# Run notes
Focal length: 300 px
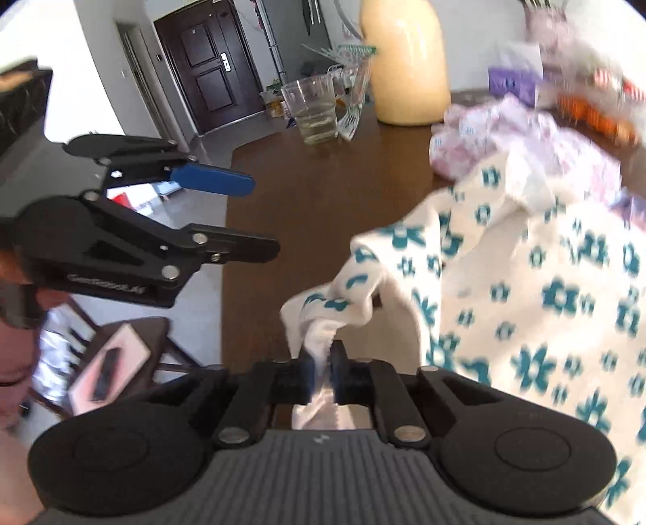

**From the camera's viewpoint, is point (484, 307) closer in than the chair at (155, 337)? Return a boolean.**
True

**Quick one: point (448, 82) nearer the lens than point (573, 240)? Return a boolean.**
False

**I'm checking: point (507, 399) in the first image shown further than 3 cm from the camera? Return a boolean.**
True

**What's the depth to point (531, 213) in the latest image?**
18.1 cm

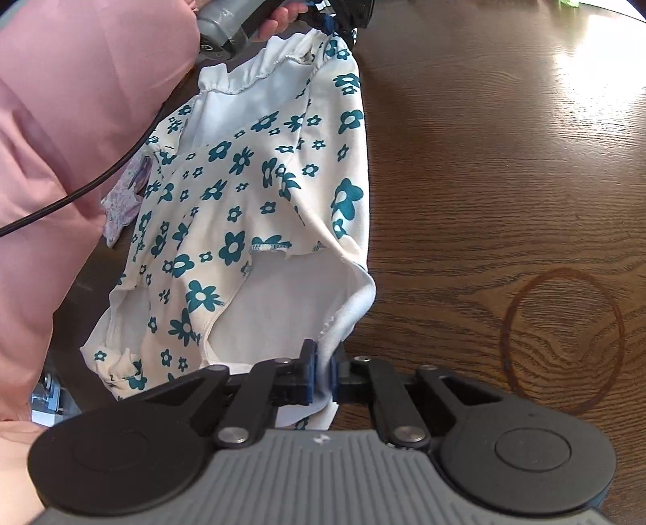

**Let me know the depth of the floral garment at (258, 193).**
24.1 cm

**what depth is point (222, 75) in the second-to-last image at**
348.8 cm

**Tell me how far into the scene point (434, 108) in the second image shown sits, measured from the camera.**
19.7 cm

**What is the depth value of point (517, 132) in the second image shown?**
15.9 cm

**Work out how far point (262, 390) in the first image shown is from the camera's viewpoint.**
7.5 cm

